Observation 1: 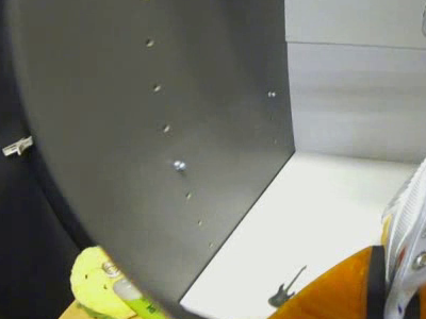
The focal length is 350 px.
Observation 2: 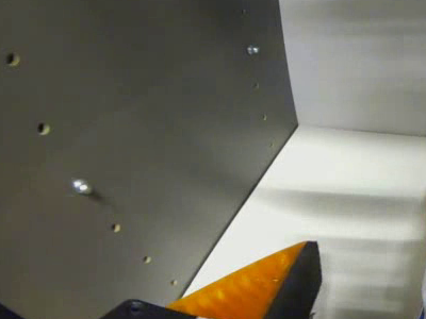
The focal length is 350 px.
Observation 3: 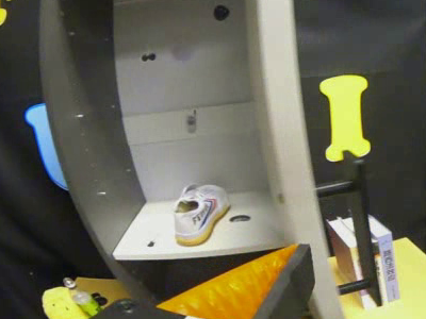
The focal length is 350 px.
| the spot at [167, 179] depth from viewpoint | 84.3 cm |
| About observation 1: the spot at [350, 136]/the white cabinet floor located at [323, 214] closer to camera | the white cabinet floor located at [323, 214] |
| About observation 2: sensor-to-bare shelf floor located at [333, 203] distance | 22.1 cm |
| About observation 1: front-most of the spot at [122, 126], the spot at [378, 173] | the spot at [122, 126] |
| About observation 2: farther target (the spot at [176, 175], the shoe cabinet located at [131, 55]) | the spot at [176, 175] |
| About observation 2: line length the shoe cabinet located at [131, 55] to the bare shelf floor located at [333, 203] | 16.0 cm |
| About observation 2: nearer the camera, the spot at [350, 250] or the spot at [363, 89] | the spot at [350, 250] |
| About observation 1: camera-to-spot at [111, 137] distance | 20.0 cm |
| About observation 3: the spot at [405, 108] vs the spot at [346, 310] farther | the spot at [405, 108] |
